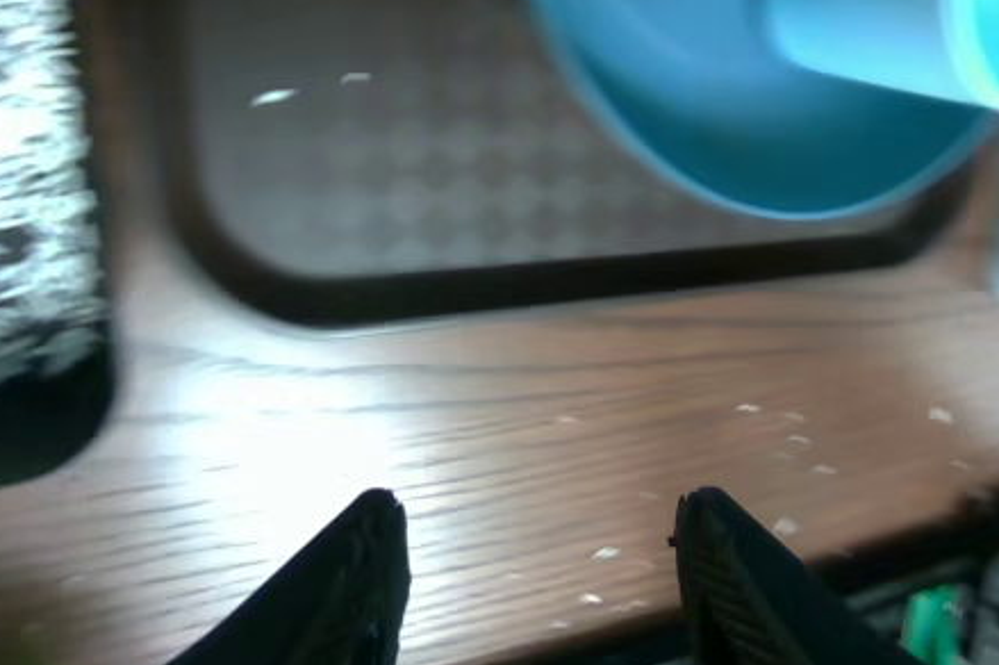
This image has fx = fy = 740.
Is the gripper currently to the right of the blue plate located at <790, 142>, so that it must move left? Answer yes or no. No.
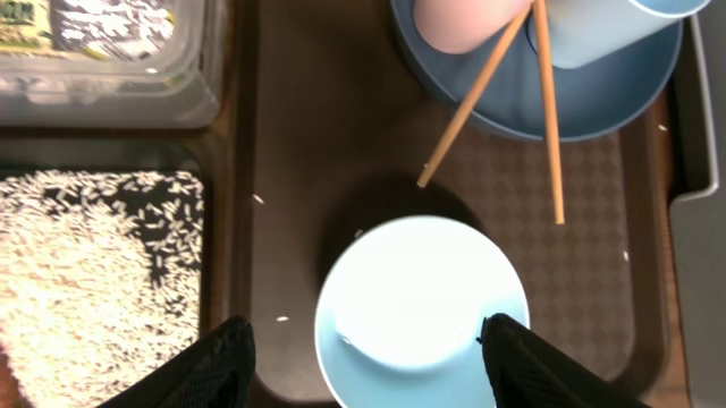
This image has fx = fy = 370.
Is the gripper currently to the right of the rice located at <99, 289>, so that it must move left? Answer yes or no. Yes.
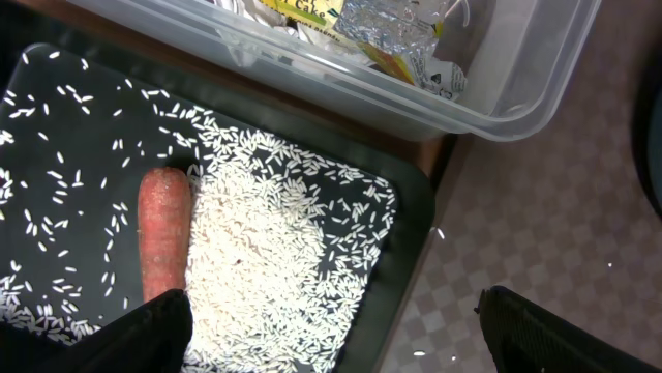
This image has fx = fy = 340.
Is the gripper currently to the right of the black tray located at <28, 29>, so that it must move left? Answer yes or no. Yes.
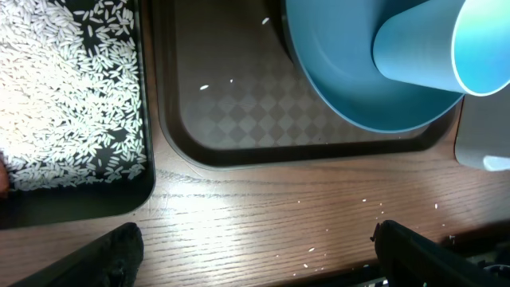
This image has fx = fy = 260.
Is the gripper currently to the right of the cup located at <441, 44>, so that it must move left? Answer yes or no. No.
